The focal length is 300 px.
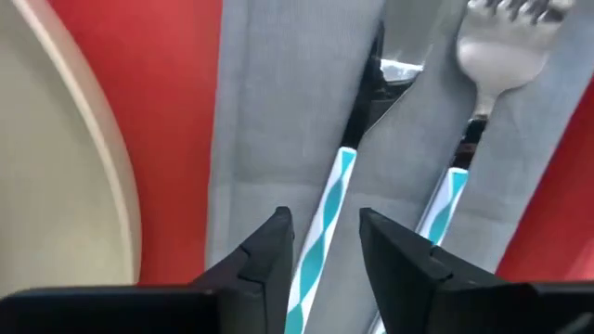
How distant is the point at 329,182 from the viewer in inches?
4.52

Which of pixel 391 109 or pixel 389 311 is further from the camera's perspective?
pixel 391 109

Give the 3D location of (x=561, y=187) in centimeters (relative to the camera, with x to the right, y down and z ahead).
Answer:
(9.8, 0.8, 11.3)

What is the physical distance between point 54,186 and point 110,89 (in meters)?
0.052

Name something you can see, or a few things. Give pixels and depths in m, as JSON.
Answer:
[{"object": "grey napkin", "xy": [269, 110], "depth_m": 0.109}, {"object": "striped-handled knife", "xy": [335, 186], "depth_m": 0.115}]

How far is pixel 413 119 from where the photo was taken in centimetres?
10.8

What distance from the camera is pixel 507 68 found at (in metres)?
0.099

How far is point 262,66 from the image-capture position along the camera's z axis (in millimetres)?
105

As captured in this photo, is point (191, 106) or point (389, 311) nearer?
point (389, 311)

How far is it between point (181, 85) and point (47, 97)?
0.051 metres

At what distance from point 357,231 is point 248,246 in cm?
6.1

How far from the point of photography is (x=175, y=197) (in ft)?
0.419

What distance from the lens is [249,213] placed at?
0.124 m

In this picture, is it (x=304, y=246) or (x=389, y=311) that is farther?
(x=304, y=246)

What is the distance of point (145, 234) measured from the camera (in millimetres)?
136

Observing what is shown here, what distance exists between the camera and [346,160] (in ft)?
0.371

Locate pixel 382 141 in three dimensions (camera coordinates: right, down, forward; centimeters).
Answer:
(2.9, -0.9, 11.1)

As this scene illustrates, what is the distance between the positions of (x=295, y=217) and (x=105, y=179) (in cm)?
7.9
